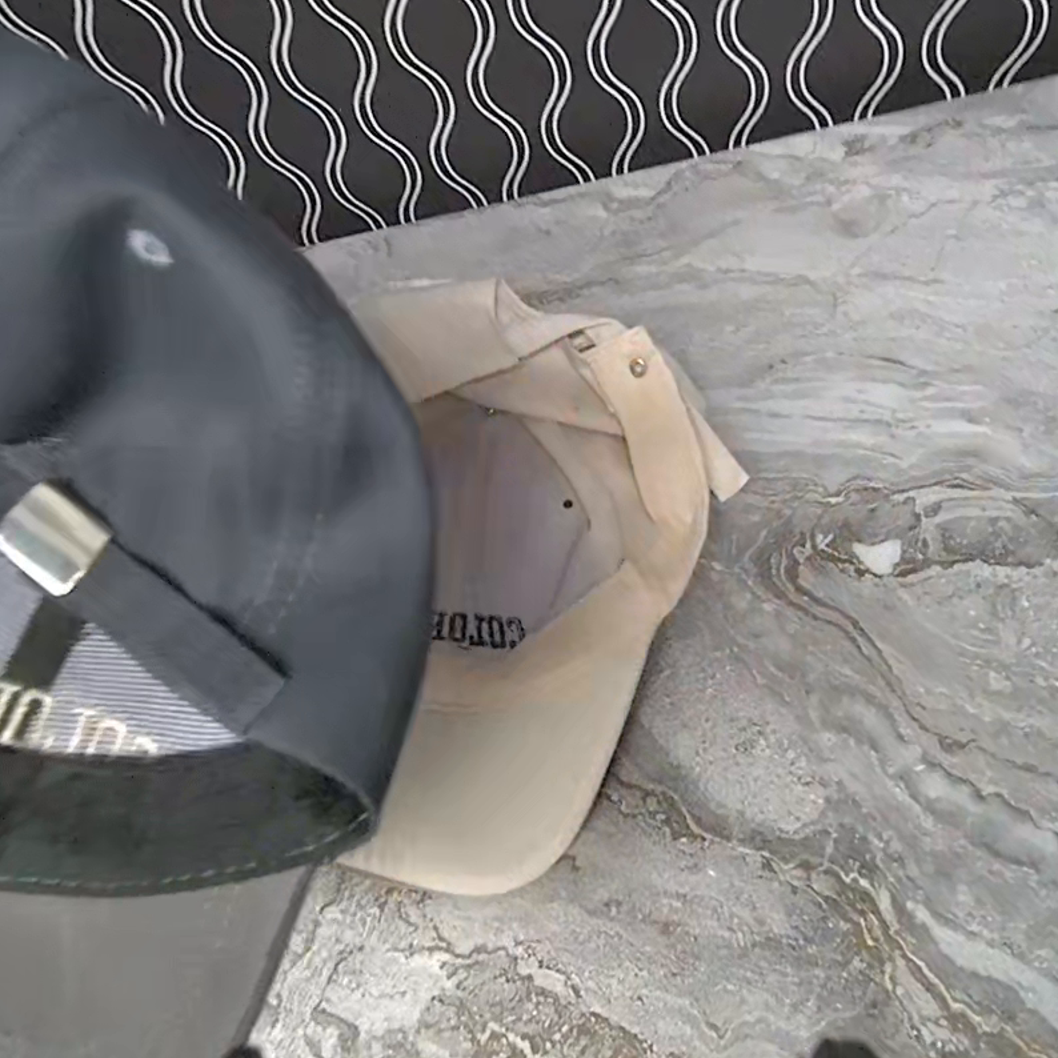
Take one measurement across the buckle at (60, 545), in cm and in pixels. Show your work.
Real span ~ 2.4 cm
Edge pixels: (12, 506), (88, 569)
Span in the image = sqrt((88 - 12)**2 + (569 - 506)**2) = 99 px
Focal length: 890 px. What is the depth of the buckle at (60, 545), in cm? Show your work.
Distance = focal length * real span / span in the image = 890 * 2.4 / 99 = 21.6 cm
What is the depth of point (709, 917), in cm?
36.9
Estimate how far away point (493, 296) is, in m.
0.430
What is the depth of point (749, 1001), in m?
0.349
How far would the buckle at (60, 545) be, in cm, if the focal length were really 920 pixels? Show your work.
Distance = focal length * real span / span in the image = 920 * 2.4 / 99 = 22.3 cm
